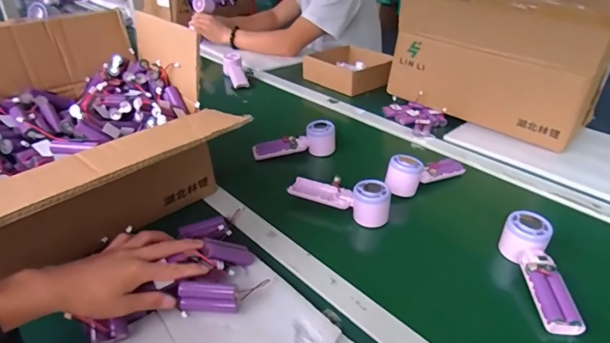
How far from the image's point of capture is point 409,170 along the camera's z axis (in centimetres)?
65.8

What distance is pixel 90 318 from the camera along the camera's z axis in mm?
406

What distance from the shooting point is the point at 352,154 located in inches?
43.43

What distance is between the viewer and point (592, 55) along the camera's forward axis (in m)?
0.684

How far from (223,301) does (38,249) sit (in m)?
0.245

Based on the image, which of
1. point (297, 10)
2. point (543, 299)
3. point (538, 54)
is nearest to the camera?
point (543, 299)

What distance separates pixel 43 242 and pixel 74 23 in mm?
363

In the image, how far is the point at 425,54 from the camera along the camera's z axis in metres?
0.897

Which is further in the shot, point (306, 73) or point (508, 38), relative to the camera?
point (306, 73)

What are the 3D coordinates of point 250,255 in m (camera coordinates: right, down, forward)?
(-0.073, 0.111, 0.532)

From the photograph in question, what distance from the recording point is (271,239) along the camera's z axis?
583mm

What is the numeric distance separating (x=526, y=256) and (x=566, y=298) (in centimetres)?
6.8

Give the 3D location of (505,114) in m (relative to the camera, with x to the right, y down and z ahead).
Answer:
(0.414, -0.118, 0.826)

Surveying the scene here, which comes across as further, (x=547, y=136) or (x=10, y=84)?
(x=547, y=136)

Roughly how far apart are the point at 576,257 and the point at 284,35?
1045mm

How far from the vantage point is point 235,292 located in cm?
45.7

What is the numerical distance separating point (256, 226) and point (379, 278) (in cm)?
20.6

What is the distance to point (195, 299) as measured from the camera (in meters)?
0.455

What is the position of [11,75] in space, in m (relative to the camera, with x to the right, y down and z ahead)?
(-0.506, -0.166, 0.688)

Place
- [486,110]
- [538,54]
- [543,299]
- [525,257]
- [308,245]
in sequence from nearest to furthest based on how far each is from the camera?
[543,299] → [525,257] → [308,245] → [538,54] → [486,110]

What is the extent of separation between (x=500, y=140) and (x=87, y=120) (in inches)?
30.06

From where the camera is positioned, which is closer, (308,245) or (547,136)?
(308,245)

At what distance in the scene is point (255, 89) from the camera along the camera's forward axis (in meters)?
1.162
